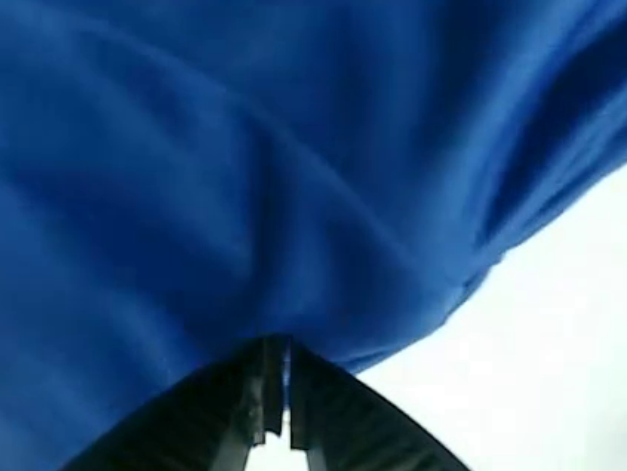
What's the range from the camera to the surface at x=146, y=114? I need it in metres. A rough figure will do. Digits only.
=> 0.12
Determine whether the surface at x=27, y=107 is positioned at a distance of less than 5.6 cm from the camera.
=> nope
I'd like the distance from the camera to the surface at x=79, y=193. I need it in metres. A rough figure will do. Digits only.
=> 0.13
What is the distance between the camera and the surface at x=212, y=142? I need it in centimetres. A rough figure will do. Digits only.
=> 13
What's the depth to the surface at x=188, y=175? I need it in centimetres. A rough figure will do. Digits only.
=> 13
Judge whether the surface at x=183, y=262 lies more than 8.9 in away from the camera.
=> nope
